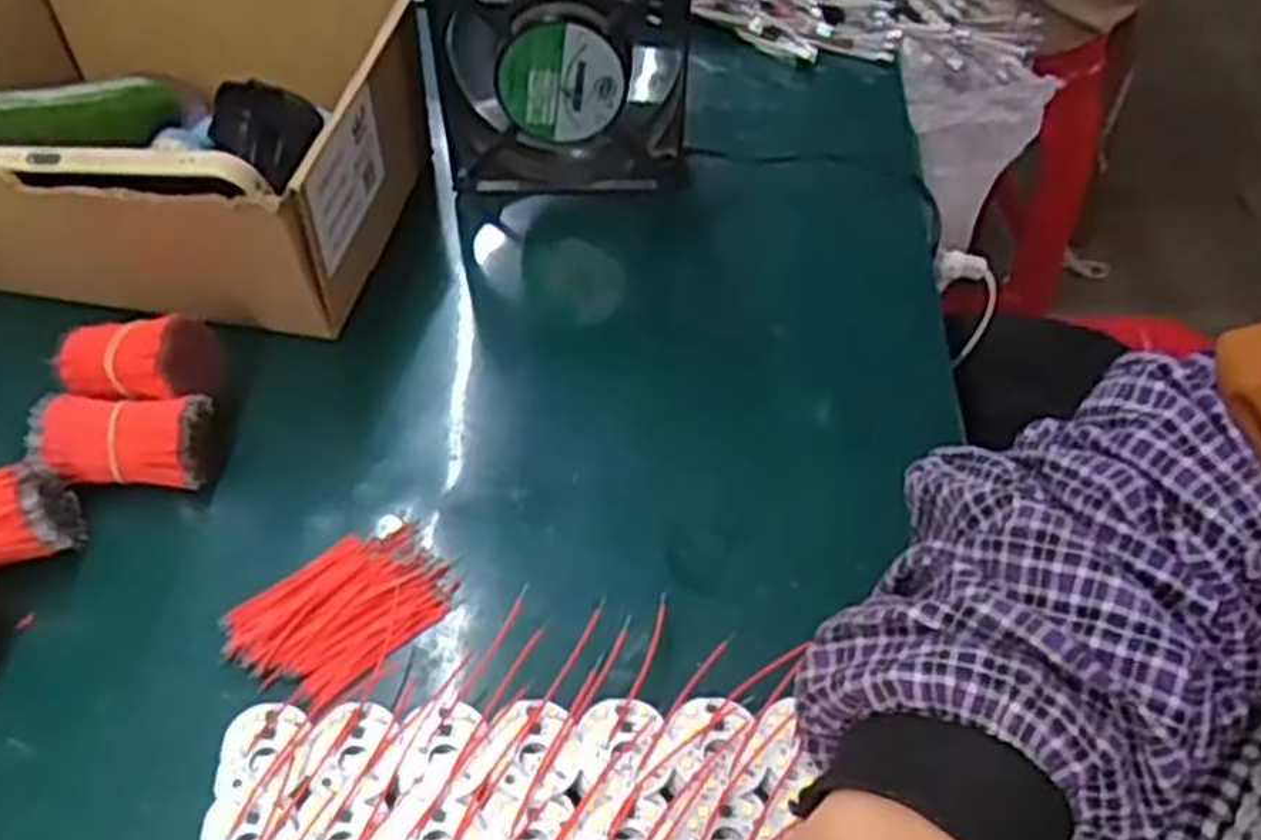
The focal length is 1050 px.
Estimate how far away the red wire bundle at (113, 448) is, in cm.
44.2
